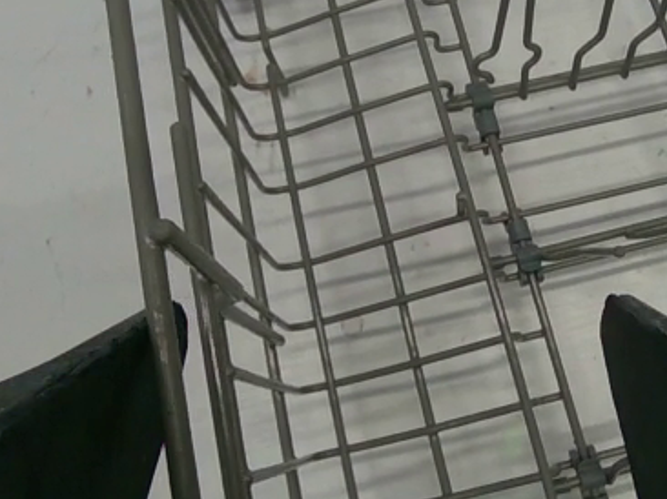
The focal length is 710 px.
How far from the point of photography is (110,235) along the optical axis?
397 millimetres

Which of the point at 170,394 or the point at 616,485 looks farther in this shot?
the point at 616,485

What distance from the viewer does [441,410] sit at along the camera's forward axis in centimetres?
34.2

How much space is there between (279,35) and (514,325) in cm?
20.9

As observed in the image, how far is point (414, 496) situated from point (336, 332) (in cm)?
8.5

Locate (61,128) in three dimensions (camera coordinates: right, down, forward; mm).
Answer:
(-150, -68, 414)

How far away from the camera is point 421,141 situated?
37.7 centimetres

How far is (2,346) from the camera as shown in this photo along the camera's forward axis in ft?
1.281

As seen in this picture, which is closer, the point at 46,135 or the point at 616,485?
the point at 616,485

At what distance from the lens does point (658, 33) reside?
368 millimetres

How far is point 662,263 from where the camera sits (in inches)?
13.55

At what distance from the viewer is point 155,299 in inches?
5.48

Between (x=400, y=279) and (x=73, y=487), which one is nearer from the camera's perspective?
(x=73, y=487)

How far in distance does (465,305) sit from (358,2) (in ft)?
0.589

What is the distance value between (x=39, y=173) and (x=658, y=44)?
0.349 metres

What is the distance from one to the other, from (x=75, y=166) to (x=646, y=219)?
308mm

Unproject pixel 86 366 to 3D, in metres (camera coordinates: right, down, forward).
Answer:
(-0.036, 0.017, 0.113)

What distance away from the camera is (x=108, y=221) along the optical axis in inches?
15.71

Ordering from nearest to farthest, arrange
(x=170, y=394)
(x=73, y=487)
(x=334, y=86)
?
(x=73, y=487) → (x=170, y=394) → (x=334, y=86)

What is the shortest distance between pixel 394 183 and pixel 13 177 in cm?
20.8

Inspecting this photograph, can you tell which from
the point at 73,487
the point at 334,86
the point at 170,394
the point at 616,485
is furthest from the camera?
the point at 334,86

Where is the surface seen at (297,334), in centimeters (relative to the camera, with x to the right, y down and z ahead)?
(-1.6, 4.1, 36.4)

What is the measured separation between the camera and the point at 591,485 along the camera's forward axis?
1.024 ft
